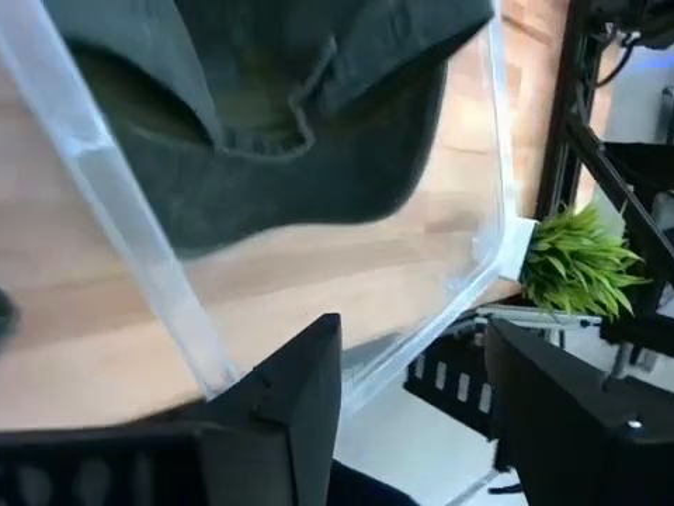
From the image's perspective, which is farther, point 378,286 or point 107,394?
point 378,286

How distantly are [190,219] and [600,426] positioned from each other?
253mm

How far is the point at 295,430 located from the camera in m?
0.064

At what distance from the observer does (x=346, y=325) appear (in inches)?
16.08

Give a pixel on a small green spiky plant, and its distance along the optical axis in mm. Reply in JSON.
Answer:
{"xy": [579, 260], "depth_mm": 482}

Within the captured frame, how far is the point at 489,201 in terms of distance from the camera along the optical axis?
50.6 centimetres

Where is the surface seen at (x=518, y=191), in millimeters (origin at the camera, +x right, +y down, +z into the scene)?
(228, -77, 551)

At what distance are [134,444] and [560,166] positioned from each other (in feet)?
2.043

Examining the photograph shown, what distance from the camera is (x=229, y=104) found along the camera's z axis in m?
0.274

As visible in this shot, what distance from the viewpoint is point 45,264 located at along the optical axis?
0.259 meters

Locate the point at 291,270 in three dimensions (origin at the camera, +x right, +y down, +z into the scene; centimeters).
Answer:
(-3.4, 1.4, 35.9)

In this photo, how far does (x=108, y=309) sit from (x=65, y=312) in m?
0.022

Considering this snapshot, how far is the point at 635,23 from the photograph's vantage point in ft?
1.564

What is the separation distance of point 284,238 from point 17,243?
15.9 cm

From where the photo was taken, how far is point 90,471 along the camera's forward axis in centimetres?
3.8

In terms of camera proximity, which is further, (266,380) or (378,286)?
(378,286)

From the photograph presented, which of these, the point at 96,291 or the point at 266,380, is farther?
the point at 96,291

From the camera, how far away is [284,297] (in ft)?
1.191
